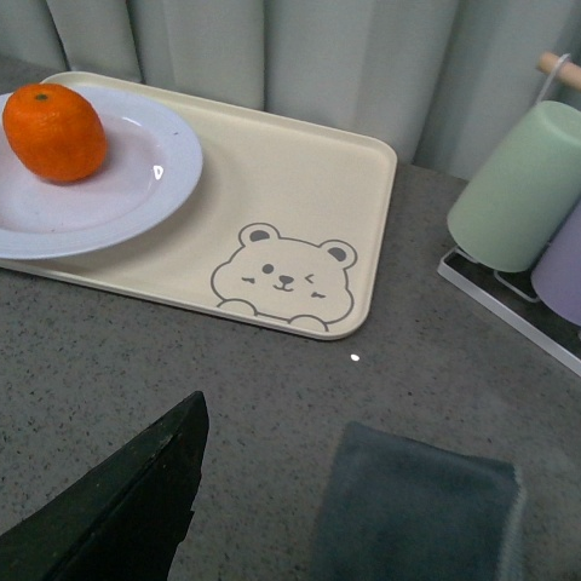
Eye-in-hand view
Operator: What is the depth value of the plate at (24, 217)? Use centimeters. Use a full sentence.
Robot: The depth of the plate at (24, 217) is 39cm.
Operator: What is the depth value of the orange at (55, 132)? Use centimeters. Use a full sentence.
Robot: The depth of the orange at (55, 132) is 38cm.
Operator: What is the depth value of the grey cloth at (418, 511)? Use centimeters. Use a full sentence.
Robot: The depth of the grey cloth at (418, 511) is 28cm.
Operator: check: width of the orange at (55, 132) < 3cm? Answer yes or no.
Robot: no
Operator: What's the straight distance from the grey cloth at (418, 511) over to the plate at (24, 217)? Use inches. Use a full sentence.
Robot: distance from the grey cloth at (418, 511) to the plate at (24, 217) is roughly 15in
